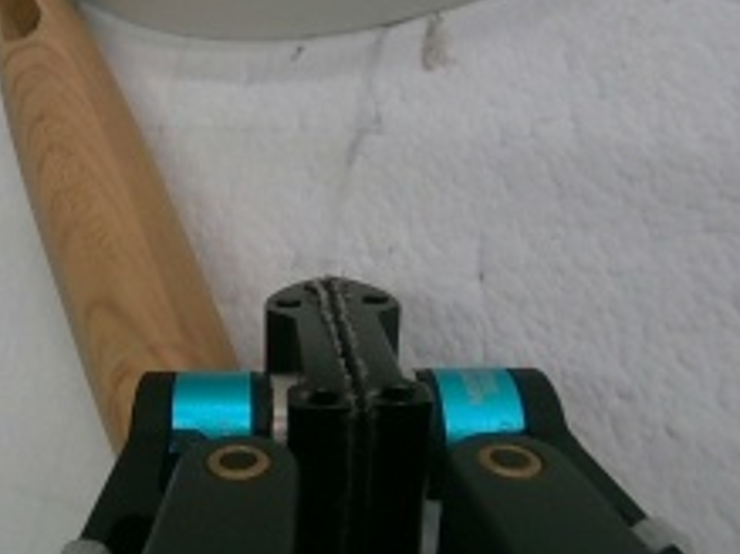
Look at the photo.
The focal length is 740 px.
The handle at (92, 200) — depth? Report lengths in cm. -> 12
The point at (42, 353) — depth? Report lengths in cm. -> 13
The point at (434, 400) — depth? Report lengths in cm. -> 8
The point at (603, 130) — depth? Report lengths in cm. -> 12
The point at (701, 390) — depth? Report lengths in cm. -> 10
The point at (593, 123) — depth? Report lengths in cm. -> 12
